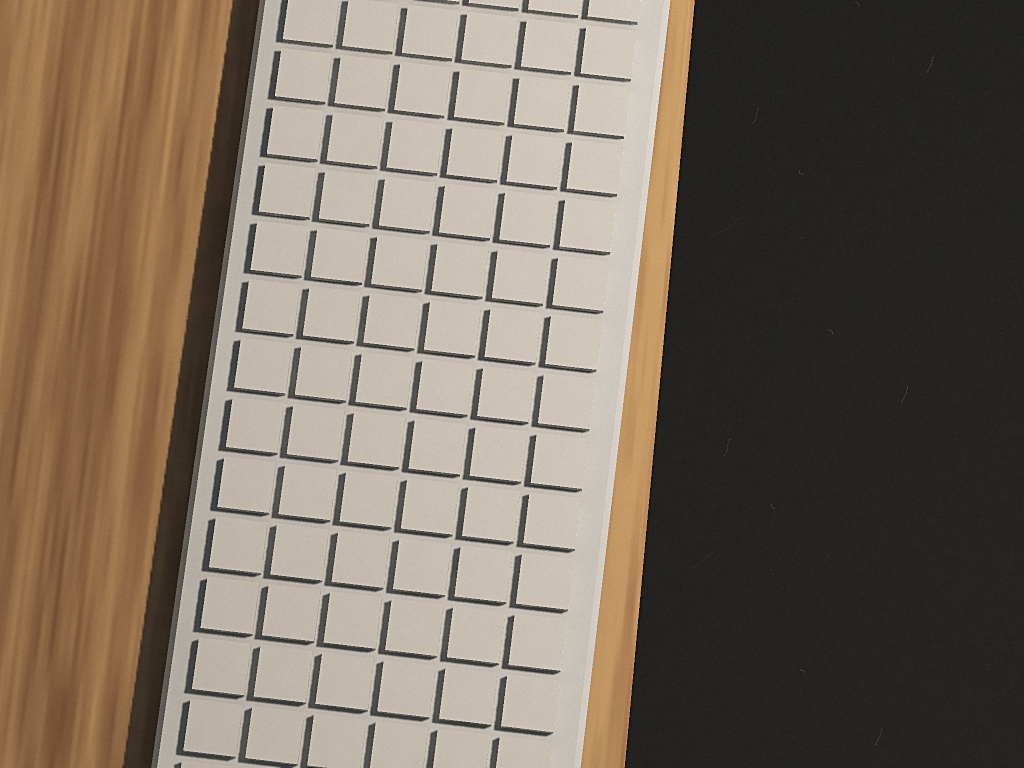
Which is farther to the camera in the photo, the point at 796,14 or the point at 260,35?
the point at 796,14

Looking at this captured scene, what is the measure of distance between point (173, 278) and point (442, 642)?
147 millimetres

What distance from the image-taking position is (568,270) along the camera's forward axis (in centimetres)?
122.0

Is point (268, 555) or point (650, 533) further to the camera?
point (650, 533)

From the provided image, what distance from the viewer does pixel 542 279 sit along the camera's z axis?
122.0 cm

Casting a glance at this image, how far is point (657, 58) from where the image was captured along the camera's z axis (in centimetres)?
123.9

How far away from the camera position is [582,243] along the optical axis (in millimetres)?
1222

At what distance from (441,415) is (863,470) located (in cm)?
87.7

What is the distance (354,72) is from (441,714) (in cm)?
20.6

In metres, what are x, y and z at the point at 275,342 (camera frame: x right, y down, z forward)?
(-0.074, -0.013, 1.215)

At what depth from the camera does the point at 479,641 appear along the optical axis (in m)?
1.194

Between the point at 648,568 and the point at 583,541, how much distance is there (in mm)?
852

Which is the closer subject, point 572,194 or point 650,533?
point 572,194

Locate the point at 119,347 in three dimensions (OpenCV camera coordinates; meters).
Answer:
(-0.124, -0.012, 1.233)

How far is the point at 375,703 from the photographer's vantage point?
1193 mm

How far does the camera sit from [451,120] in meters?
1.234

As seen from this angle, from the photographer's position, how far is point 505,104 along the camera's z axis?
123.2 centimetres

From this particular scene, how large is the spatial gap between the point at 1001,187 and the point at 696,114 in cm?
16.9

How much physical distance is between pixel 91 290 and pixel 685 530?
858mm

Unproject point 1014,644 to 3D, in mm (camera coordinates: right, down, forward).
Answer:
(263, 136, 2044)

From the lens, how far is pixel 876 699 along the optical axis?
6.685ft
